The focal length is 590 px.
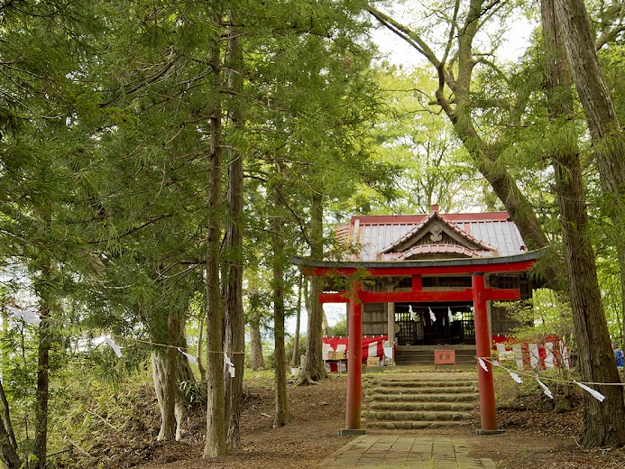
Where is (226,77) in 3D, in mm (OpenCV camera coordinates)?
(-1206, -2218, 8386)

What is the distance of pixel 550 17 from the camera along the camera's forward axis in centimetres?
872

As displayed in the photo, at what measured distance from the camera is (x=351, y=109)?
352 inches

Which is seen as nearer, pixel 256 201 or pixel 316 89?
pixel 316 89

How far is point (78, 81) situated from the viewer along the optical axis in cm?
602

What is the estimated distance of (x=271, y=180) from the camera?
8.22m

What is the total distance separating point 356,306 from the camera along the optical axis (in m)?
11.6

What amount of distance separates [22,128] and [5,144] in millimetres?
416

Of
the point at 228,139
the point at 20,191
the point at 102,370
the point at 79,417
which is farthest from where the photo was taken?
the point at 79,417

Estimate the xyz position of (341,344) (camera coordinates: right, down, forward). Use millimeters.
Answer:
(955, 3645, 19504)

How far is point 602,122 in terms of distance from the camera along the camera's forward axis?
286 inches

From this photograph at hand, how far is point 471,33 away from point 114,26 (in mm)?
7245

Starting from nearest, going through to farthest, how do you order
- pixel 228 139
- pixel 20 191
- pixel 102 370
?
pixel 20 191 < pixel 228 139 < pixel 102 370

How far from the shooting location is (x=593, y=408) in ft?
26.6

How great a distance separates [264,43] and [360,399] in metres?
7.09

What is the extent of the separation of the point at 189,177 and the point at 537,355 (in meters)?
8.71

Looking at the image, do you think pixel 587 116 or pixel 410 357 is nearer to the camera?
pixel 587 116

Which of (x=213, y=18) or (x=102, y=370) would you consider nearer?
(x=213, y=18)

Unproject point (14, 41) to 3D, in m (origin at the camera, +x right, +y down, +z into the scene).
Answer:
(-2.66, -1.73, 5.37)

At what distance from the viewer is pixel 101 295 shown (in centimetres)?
926

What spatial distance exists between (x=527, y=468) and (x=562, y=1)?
19.3 ft

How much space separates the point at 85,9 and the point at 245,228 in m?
4.29

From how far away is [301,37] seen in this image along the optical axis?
7673mm
